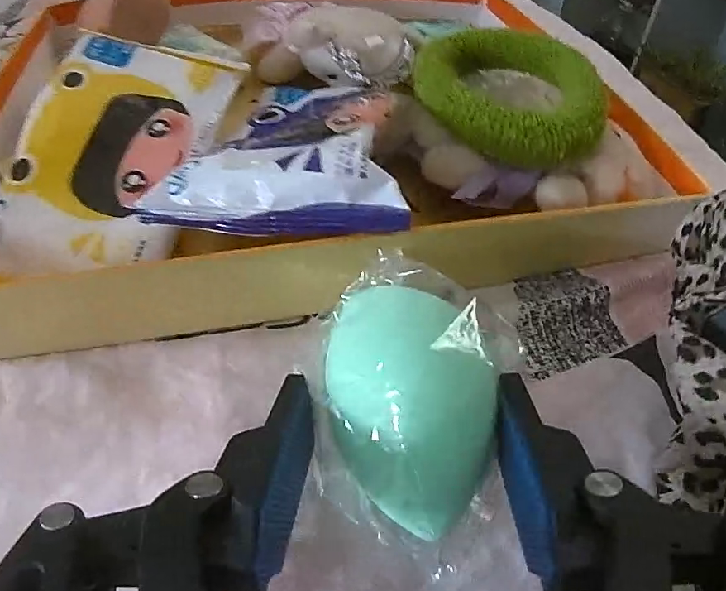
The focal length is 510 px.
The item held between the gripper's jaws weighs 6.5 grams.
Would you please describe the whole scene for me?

A gripper with dark jaws is holding a mint-green, teardrop-shaped item wrapped in clear plastic. Behind it, a shallow box with an orange inner rim contains plush toys, colourful packets and a fuzzy ring. The box rests on a pale pink fabric surface, and some leopard-print fabric is visible on the right.

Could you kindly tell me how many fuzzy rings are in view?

There is one fuzzy ring in view.

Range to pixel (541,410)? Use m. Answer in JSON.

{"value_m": 0.144}

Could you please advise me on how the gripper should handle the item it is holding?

Hold it with gentle, even pressure, since it looks soft and its clear plastic wrapping could slip or tear.

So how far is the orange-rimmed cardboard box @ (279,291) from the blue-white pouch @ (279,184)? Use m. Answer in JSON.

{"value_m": 0.030}

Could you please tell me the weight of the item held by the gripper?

The item held by the gripper weighs 6.5 grams.

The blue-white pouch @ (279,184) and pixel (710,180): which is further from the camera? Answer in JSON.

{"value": "pixel (710,180)"}

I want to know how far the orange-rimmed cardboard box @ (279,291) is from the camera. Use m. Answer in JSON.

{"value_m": 0.141}

